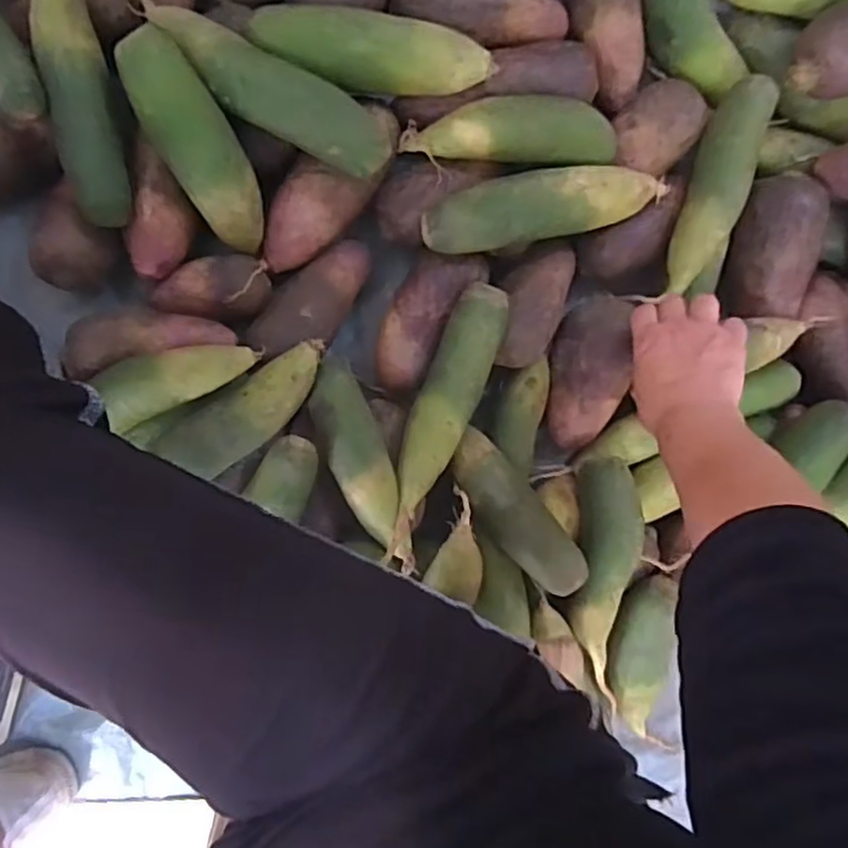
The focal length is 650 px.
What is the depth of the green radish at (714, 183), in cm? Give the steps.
Opposite edges: (751, 75), (685, 292)
True size: about 21.2 cm
Size in the image = sqrt((751 - 685)^2 + (292 - 75)^2) = 227 px
Depth = focal length * true size / size in the image = 650 * 21.2 / 227 = 60.7 cm
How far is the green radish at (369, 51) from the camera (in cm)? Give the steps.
Opposite edges: (245, 31), (494, 71)
True size: about 21.3 cm
Size in the image = sqrt((494 - 245)^2 + (71 - 31)^2) = 252 px
Depth = focal length * true size / size in the image = 650 * 21.3 / 252 = 54.9 cm
